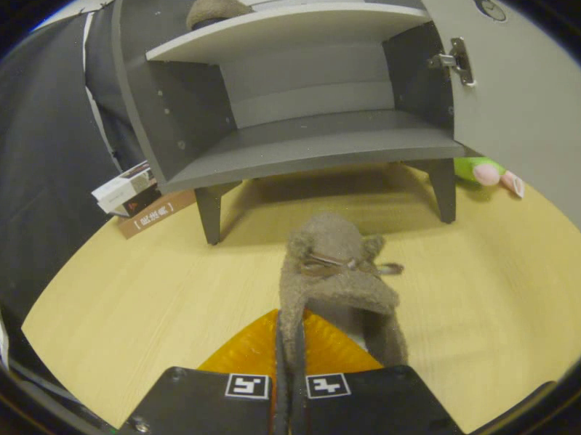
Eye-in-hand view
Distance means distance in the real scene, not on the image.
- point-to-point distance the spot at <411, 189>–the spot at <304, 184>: 19.6 cm
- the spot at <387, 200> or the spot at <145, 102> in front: the spot at <145, 102>
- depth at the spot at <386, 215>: 30.4 cm
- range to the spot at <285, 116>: 41.0 cm
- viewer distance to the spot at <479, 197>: 29.8 cm
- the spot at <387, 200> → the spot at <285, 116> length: 25.9 cm
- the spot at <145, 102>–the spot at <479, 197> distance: 50.1 cm
